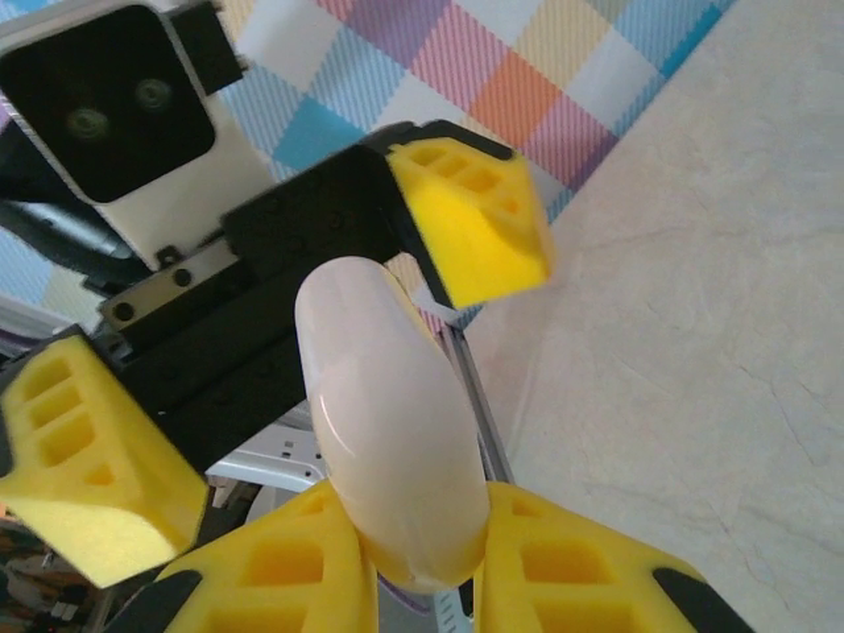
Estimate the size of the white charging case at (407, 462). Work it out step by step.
Actual span ~ 5.3 cm
Endpoints: (339, 259), (449, 588)
Span in pixels = sqrt((449 - 339)**2 + (588 - 259)**2) = 347 px
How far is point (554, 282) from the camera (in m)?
0.612
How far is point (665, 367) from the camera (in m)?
0.428
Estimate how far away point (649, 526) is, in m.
0.379
